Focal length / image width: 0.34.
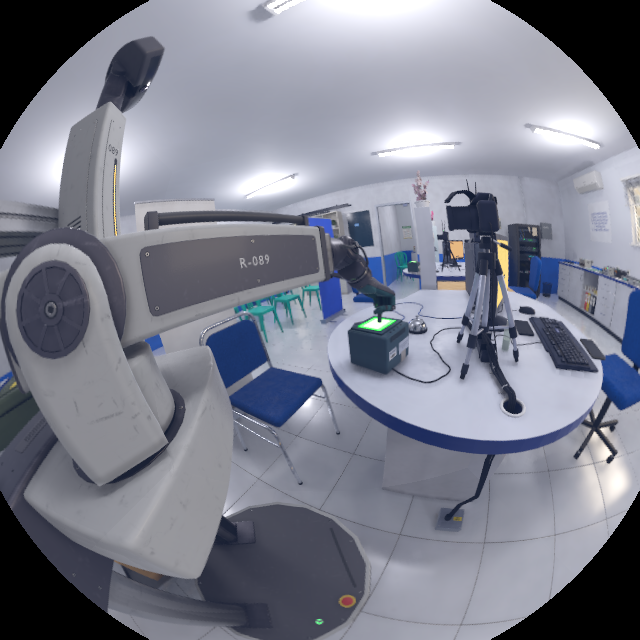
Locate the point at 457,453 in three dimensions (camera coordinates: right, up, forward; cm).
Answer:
(49.2, -47.8, 57.0)

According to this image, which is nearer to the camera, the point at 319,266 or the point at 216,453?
the point at 216,453

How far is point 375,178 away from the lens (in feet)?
13.082

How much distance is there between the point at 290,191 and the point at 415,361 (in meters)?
4.932

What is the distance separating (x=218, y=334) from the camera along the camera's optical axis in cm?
105.0

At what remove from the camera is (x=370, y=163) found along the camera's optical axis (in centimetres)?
311.0

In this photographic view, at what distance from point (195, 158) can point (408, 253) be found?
7679 mm

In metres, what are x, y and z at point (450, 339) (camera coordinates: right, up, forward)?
(0.474, -0.071, 0.695)

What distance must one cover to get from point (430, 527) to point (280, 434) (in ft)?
3.569

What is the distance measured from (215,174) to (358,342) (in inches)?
135.40

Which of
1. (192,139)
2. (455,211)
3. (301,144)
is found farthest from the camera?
(301,144)

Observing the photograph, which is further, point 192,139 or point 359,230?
point 359,230

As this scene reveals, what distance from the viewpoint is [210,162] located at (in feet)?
6.964

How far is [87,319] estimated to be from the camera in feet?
0.242

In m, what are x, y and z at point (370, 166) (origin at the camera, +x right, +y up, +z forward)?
(0.930, 2.826, 3.259)

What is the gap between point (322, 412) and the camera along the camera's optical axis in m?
1.506

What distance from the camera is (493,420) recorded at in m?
0.317

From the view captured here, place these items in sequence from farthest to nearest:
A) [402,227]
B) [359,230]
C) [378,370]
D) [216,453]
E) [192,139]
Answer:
1. [402,227]
2. [359,230]
3. [192,139]
4. [378,370]
5. [216,453]

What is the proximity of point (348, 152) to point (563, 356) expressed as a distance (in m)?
3.508

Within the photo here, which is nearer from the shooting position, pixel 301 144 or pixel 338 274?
pixel 338 274

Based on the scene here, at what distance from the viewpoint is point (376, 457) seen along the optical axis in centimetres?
104.1

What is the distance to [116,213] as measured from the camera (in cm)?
22.8

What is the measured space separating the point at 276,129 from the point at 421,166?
292.3 cm
